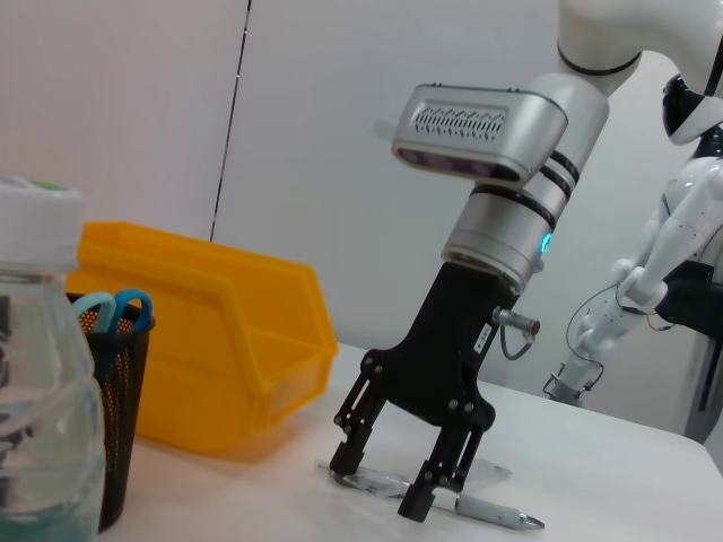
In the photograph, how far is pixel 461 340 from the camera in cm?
40.0

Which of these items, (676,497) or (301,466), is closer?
(301,466)

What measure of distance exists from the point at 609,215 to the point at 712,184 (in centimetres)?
50.9

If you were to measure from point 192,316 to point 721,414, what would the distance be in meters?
1.83

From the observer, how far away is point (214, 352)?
427 mm

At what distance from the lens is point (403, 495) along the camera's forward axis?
443mm

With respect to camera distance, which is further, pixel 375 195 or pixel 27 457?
pixel 375 195

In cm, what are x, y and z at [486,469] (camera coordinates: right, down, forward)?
(9.9, 14.7, 52.0)

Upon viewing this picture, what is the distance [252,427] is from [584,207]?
2070 millimetres

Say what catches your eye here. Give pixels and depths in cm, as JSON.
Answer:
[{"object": "pen", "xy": [488, 512], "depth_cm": 43.4}]

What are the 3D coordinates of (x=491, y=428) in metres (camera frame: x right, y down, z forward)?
(0.124, 0.139, 0.621)

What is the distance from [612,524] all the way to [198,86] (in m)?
0.60

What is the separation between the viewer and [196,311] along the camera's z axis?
16.82 inches

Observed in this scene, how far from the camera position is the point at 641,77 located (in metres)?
2.23

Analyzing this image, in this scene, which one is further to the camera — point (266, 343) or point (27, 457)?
point (266, 343)

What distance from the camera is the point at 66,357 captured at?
0.557 feet

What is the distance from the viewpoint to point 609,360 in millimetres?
2291

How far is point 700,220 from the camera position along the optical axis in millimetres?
1793
